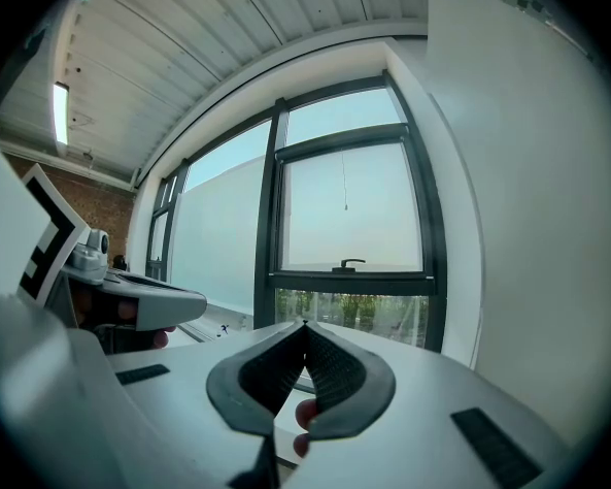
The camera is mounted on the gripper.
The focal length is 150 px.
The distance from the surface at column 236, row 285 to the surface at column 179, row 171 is 76.4 inches.
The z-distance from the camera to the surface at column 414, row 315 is 25.7 inches.
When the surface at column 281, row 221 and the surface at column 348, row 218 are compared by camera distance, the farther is the surface at column 281, row 221.
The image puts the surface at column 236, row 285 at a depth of 42.4 inches.
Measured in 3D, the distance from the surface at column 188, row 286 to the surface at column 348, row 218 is 65.4 inches.
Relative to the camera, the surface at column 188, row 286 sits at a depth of 53.9 inches.
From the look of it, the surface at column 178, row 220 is 64.7 inches from the camera.
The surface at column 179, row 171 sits 68.0 inches from the camera.
